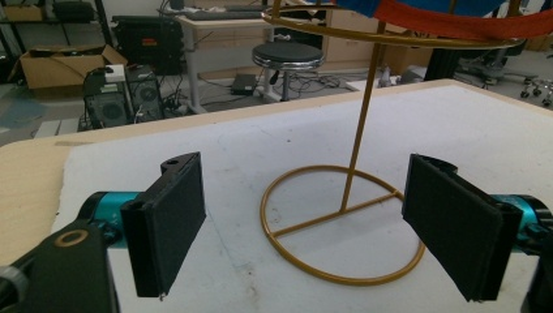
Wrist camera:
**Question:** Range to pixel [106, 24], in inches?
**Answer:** Looks like 99.2 inches.

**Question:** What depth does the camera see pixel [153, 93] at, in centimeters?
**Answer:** It's 162.1 centimeters away.

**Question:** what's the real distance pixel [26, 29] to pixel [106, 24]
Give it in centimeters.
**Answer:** roughly 69.6 centimeters

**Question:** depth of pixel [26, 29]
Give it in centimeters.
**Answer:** It's about 250.4 centimeters away.

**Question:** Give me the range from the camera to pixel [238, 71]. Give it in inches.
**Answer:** 106.9 inches or so.

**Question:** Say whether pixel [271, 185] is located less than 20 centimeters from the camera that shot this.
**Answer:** nope

